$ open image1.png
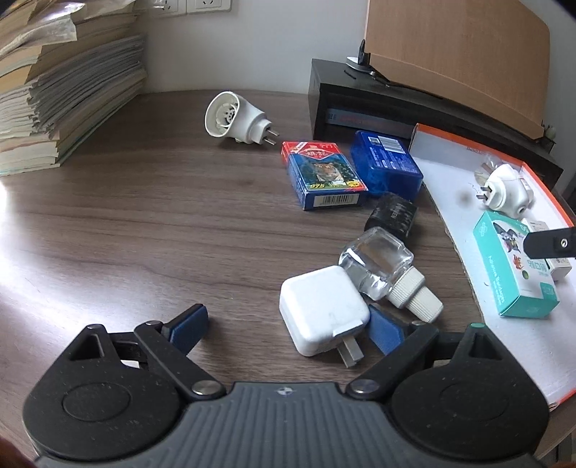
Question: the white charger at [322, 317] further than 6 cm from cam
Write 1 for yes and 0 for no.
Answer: 1

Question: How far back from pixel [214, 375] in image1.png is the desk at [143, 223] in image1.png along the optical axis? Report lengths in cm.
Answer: 6.9 cm

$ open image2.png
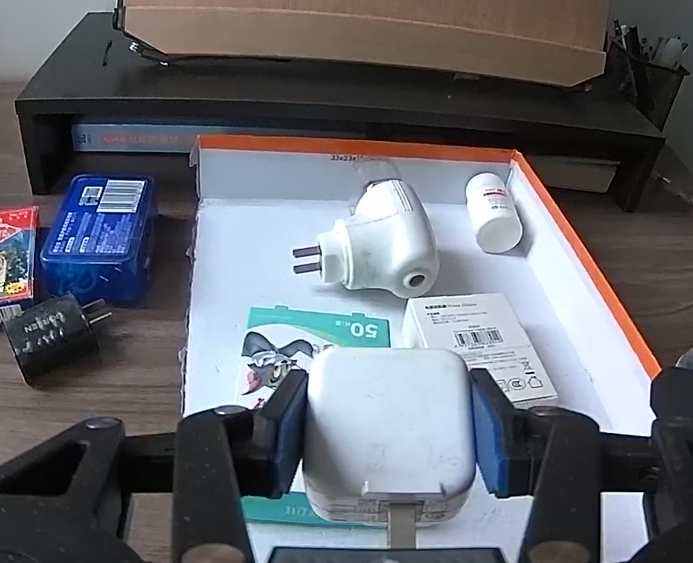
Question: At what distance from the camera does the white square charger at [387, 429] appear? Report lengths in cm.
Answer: 12.8 cm

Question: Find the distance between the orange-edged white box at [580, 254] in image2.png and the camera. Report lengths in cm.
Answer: 32.8 cm

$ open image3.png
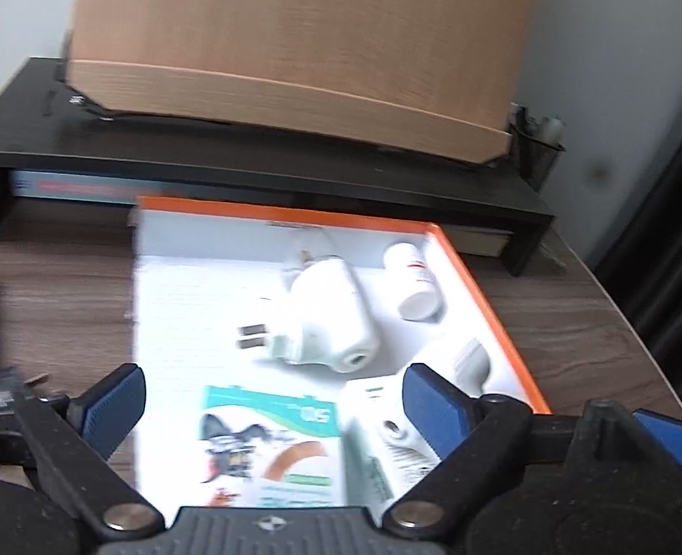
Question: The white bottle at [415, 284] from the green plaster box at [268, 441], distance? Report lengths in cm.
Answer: 17.3 cm

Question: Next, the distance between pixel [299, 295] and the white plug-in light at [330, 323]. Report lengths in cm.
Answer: 2.7 cm

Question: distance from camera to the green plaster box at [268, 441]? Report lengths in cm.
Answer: 21.8 cm

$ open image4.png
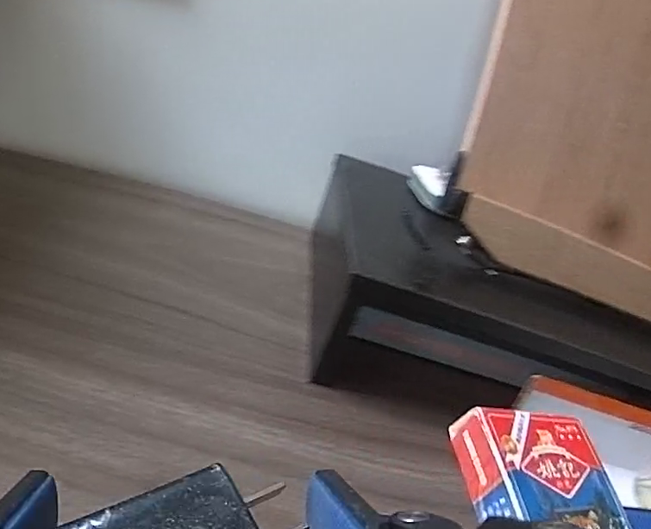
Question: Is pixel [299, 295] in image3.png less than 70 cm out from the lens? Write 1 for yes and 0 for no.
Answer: 1

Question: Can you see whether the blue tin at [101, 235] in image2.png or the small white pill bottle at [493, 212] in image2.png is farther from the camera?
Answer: the small white pill bottle

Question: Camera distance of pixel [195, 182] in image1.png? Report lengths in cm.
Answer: 24.1 cm

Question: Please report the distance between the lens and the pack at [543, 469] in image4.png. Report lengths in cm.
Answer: 20.4 cm

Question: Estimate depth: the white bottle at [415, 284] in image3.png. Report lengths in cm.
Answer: 35.0 cm

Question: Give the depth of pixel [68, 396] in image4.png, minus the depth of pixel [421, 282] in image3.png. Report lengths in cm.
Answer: -5.7 cm

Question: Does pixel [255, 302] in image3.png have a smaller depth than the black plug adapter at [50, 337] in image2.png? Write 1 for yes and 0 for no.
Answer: 0

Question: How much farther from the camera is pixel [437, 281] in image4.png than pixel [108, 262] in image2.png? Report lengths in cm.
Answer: 6.2 cm

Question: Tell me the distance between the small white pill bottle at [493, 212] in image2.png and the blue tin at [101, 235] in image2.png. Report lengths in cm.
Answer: 24.4 cm

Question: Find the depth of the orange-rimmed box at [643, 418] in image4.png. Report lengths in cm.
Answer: 38.5 cm

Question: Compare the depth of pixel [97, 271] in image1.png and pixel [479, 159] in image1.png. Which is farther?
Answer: pixel [479, 159] in image1.png

